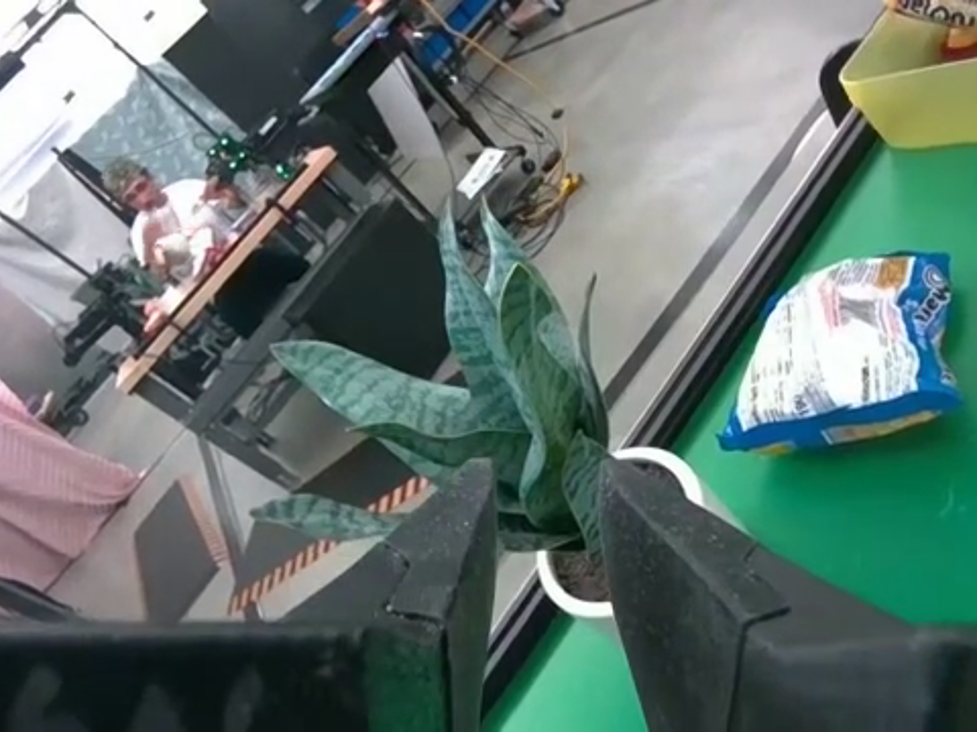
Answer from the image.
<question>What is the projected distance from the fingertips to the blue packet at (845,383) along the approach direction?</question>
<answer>Close to 21.1 cm.</answer>
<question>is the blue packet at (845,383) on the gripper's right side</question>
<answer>yep</answer>
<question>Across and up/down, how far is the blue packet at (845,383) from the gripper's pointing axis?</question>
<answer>Move the gripper 16.8 cm right and 6.2 cm down.</answer>
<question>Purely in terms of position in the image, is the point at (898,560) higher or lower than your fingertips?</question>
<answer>The point at (898,560) is lower in the image.</answer>
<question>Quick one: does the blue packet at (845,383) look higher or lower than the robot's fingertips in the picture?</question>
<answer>In the picture, the blue packet at (845,383) appears higher than the robot's fingertips.</answer>
